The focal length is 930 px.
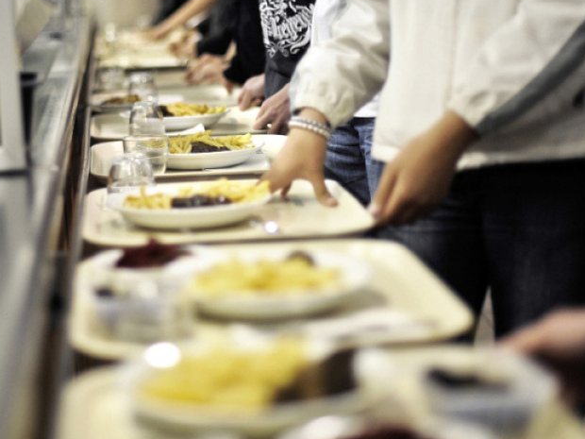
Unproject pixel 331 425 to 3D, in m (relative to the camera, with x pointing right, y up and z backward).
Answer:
(0.03, -0.17, -0.78)

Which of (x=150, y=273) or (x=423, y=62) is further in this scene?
(x=423, y=62)

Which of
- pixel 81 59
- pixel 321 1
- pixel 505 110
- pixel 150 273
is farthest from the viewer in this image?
pixel 81 59

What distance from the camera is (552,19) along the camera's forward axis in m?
1.41

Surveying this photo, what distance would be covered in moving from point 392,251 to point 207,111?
152 centimetres

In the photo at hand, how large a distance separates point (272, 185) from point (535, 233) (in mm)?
447

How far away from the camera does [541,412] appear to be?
82 centimetres

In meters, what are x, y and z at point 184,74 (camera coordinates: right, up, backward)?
(-0.49, 0.66, -4.19)

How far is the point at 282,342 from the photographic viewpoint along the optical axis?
0.89 meters

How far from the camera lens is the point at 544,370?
0.91 metres

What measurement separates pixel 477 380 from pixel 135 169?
3.27 feet

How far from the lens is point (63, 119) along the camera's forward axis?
1.94 metres

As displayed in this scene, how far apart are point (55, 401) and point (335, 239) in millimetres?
566

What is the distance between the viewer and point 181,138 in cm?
214

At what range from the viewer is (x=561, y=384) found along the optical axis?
0.92 m

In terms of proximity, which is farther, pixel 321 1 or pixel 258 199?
pixel 321 1

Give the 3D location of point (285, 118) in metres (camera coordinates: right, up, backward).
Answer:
(-0.02, 0.28, -2.59)

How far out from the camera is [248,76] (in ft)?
11.5

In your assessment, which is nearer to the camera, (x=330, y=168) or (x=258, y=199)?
(x=258, y=199)

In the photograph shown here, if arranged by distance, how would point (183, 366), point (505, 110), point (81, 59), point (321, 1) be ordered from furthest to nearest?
point (81, 59)
point (321, 1)
point (505, 110)
point (183, 366)

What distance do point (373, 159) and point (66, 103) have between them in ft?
2.68

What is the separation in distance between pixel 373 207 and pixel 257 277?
1.62ft

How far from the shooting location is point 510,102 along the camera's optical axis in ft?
4.63
